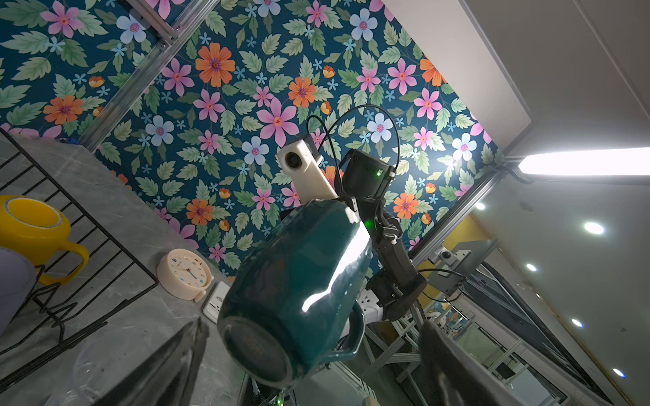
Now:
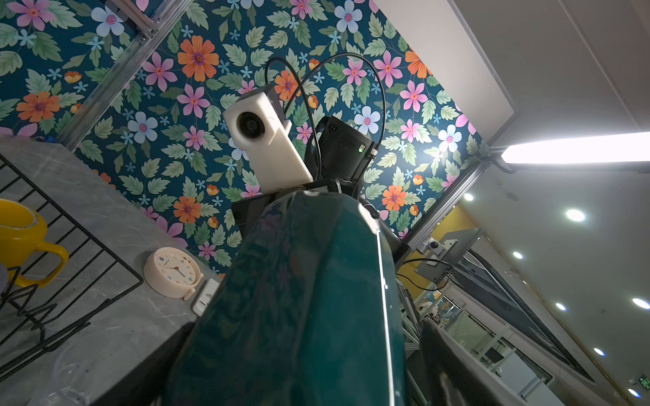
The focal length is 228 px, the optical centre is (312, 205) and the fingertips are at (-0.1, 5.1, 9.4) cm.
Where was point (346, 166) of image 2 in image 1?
[369, 186]
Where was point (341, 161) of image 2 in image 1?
[364, 183]
